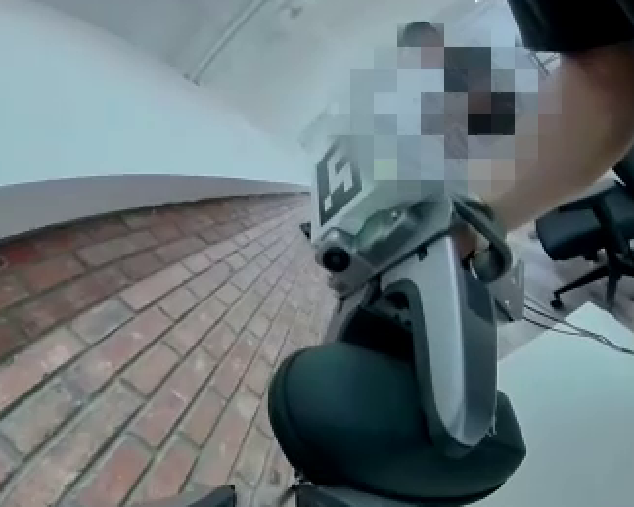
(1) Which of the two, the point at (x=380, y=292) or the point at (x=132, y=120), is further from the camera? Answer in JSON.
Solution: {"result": "point at (x=132, y=120)"}
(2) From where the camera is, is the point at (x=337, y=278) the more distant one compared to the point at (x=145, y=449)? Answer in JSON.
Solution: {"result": false}
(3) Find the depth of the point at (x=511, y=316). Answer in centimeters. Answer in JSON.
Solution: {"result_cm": 18.2}
